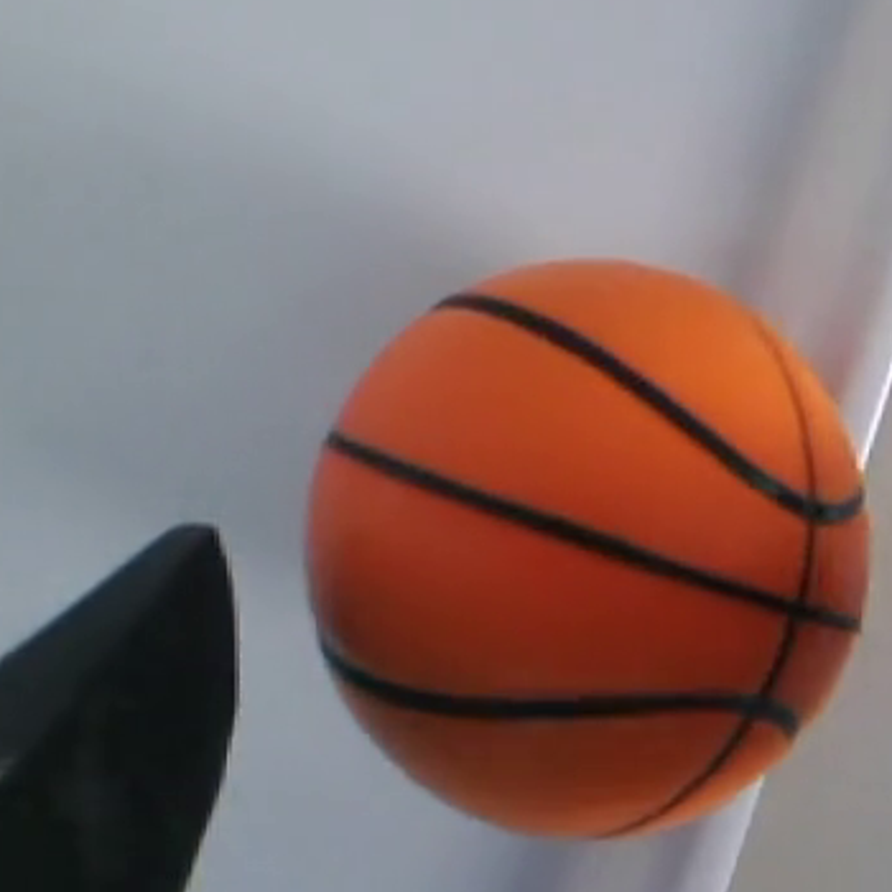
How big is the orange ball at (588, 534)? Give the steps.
True span ≈ 5.4 cm
Edges: (588, 261), (588, 837)
Span in pixels = 837 − 261 = 576 px
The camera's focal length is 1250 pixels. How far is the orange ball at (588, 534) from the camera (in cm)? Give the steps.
Distance = focal length × true span ÷ span in pixels = 1250 × 5.4 ÷ 576 = 11.7 cm
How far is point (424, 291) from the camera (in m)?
0.170
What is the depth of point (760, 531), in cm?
11.2
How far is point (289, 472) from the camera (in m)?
0.171
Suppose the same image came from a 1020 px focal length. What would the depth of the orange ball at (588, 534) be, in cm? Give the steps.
Distance = focal length × true span ÷ span in pixels = 1020 × 5.4 ÷ 576 = 9.6 cm
